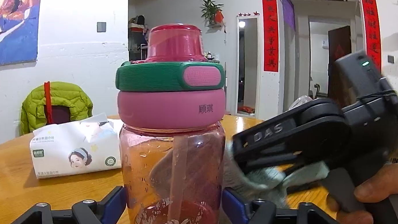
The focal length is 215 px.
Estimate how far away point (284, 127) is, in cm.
12.2
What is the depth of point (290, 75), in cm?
289.1
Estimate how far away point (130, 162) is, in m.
0.117
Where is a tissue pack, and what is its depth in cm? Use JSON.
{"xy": [75, 151], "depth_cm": 31.4}
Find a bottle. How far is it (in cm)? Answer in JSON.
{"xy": [173, 110], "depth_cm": 10.0}
